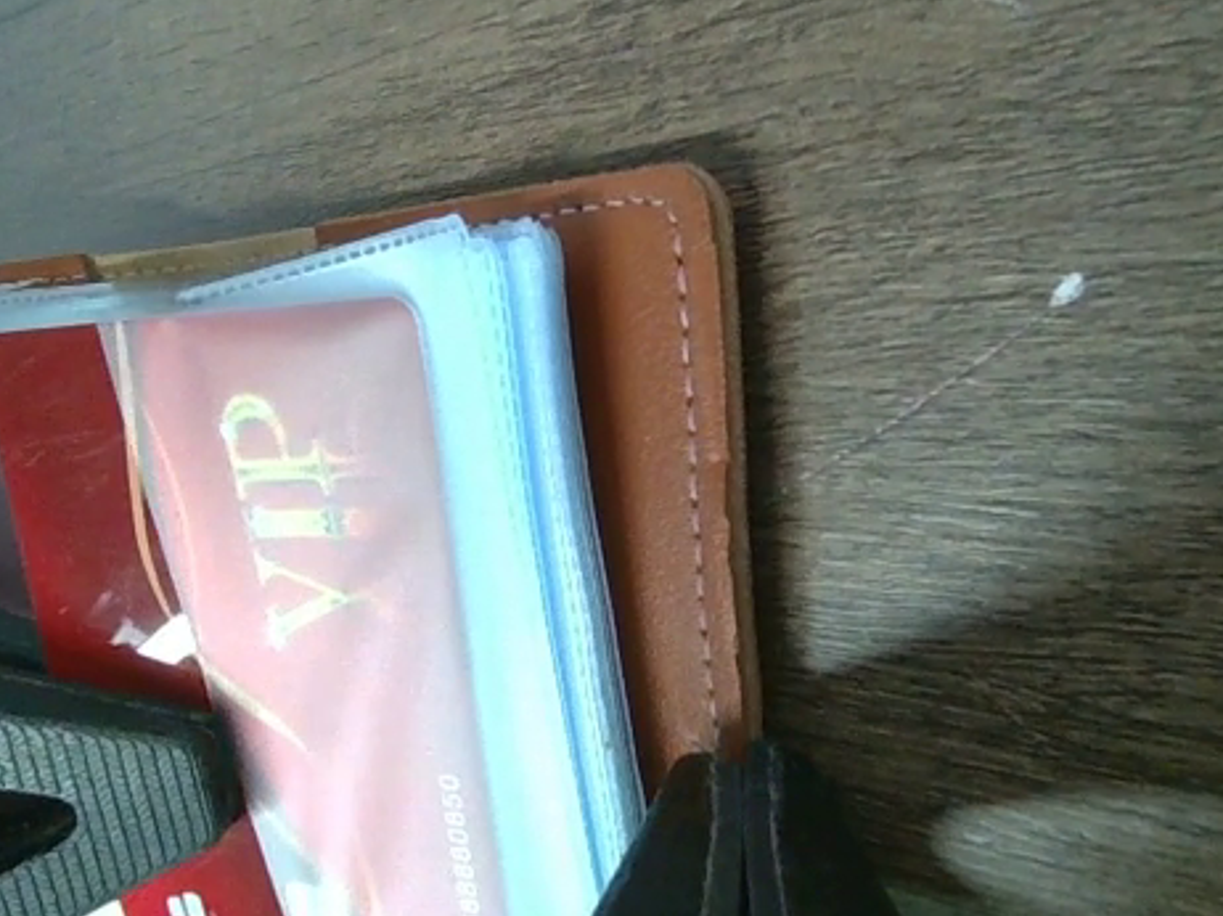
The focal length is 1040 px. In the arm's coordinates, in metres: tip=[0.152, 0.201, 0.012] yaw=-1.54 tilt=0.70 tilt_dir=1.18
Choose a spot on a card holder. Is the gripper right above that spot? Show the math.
Card holder: pixel (665, 419)
Where the gripper would land: (770, 798)
Offset right in the picture ≈ -0.007 m
Offset up in the picture ≈ 0.037 m
Picture right, in the arm's axes = (cos(yaw), sin(yaw)) = (cos(-1.54), sin(-1.54)) = (0.031, -1.000)
Picture up, in the arm's axes = (-sin(yaw), cos(yaw)) = (1.000, 0.031)
Move = offset right * picture right + offset up * picture up = -0.007 * (0.031, -1.000) + 0.037 * (1.000, 0.031) = (0.037, 0.008) m
Target = tip + move = (0.152, 0.201) + (0.037, 0.008) = (0.189, 0.209) m
Length of the move = sqrt(0.037^2 + 0.008^2) = 0.038 m
Lined up (within 0.02 m)? 0.038 >= 0.02, so no
